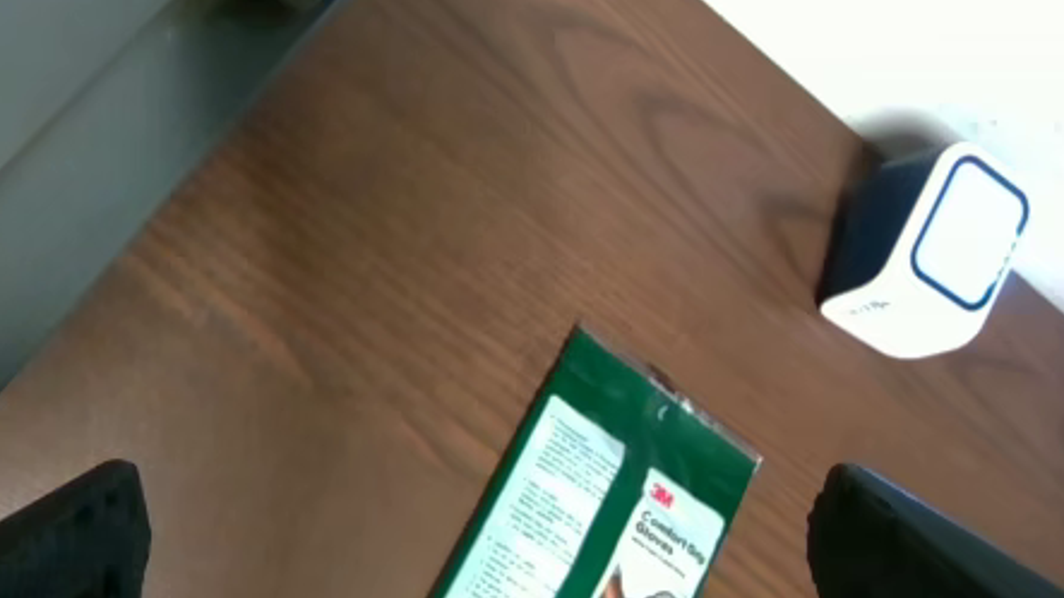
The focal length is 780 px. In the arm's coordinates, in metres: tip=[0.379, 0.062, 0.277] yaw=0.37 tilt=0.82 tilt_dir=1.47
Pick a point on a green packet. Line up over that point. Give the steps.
Green packet: pixel (570, 579)
Spot straight below the gripper: (195, 451)
Gap right in the image: about 0.184 m
Gap up in the image: about -0.063 m
Image right, in the arm's axes = (cos(yaw), sin(yaw)) = (cos(0.37), sin(0.37)) = (0.932, 0.362)
Image up, in the arm's axes = (-sin(yaw), cos(yaw)) = (-0.362, 0.932)
Move = gap right * image right + gap up * image up = 0.184 * (0.932, 0.362) + (-0.063) * (-0.362, 0.932) = (0.194, 0.008) m
Target = tip + move = (0.379, 0.062) + (0.194, 0.008) = (0.573, 0.070) m
Length of the move = sqrt(0.194^2 + 0.008^2) = 0.194 m
Lined up before the move (within 0.02 m)? 0.194 >= 0.02, so no
